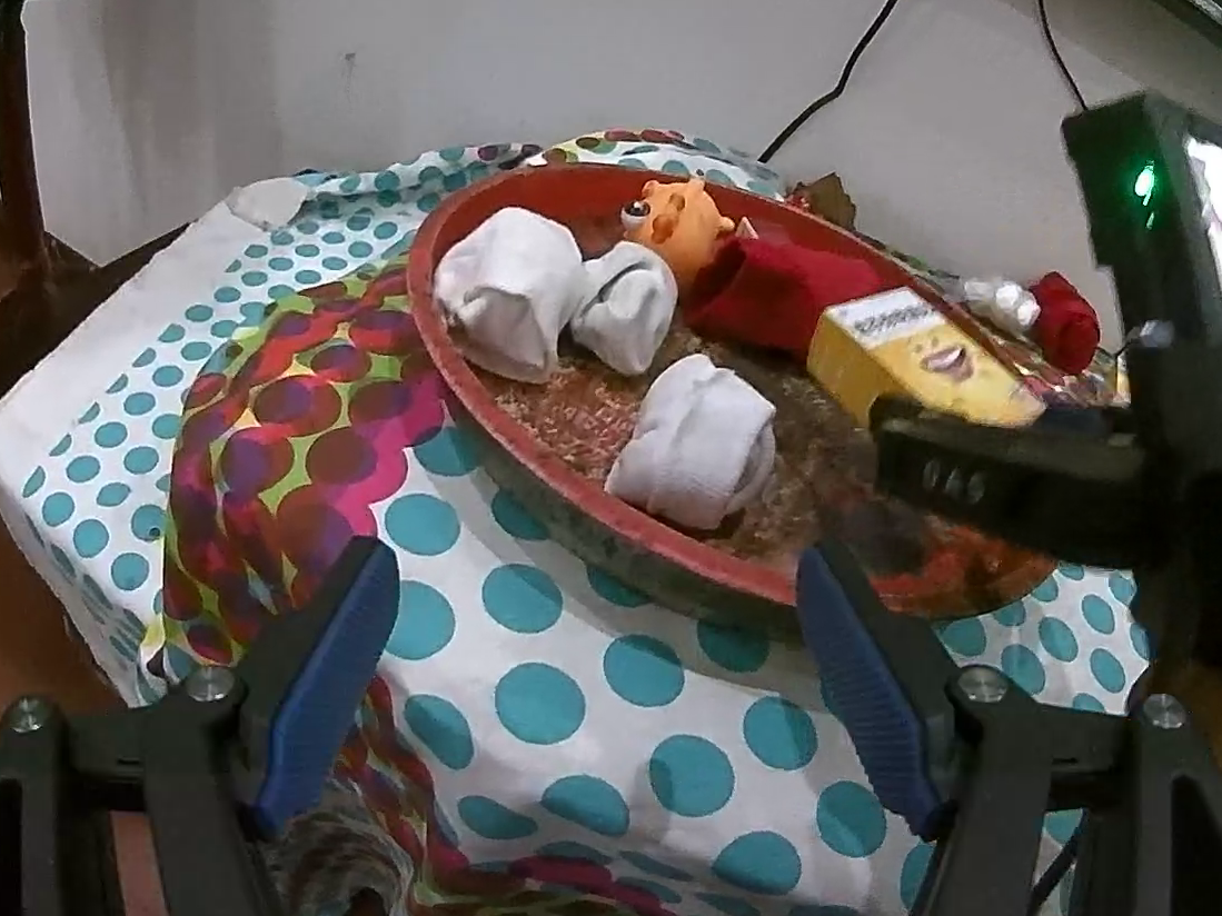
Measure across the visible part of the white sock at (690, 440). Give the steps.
True size: about 5.1 cm
Endpoints: (638, 415), (770, 478)
Size in the image = sqrt((770 - 638)^2 + (478 - 415)^2) = 146 px
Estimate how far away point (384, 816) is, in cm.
25.0
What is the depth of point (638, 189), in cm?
42.3
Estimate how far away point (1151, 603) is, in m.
0.100
